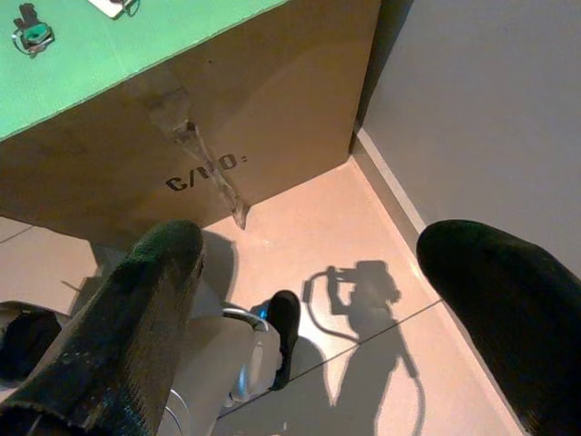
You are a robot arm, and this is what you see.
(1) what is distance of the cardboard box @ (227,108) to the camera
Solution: 40.6 centimetres
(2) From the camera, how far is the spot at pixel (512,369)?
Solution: 7.3 centimetres
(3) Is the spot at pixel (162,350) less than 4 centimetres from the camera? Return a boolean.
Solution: false
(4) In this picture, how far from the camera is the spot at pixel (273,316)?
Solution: 68.1 centimetres
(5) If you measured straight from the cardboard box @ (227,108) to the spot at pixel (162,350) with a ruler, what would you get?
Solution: 36.8 centimetres
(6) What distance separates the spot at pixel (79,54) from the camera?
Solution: 30.5 centimetres
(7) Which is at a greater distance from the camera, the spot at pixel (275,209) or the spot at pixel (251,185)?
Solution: the spot at pixel (275,209)
